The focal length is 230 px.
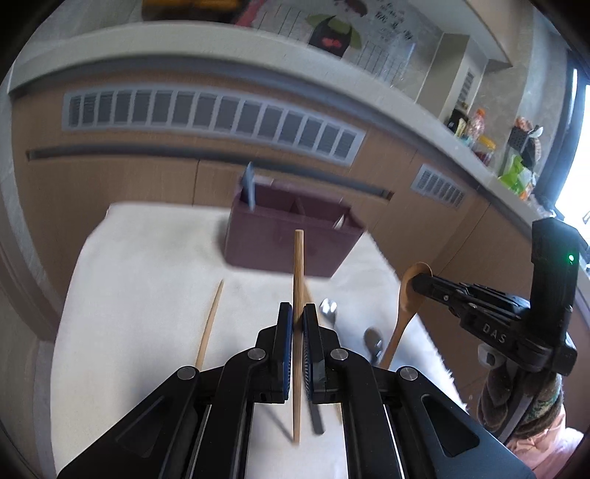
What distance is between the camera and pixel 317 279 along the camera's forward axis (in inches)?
14.02

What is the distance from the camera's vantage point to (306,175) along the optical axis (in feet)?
1.34

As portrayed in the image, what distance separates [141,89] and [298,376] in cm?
40.1

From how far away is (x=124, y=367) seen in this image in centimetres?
16.5

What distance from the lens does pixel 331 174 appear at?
0.42 m

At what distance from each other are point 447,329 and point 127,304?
0.95 meters

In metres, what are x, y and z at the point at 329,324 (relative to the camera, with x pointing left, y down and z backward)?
(-0.047, 0.106, -0.304)

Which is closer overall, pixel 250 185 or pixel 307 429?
pixel 307 429

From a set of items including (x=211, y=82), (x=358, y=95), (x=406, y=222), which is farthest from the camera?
(x=406, y=222)

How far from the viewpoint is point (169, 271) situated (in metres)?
0.28

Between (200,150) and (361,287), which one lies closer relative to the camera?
(200,150)

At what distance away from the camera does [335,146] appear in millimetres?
382

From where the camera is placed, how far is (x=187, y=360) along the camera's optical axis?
204 millimetres

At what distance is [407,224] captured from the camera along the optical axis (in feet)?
1.92

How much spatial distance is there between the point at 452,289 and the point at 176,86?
41.9 cm

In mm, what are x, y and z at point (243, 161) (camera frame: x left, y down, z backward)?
(89, -146, -358)

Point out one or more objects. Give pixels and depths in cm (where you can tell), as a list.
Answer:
- spoon [403,313]: 19.7 cm
- wooden chopstick [297,265]

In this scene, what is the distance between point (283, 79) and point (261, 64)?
47 mm
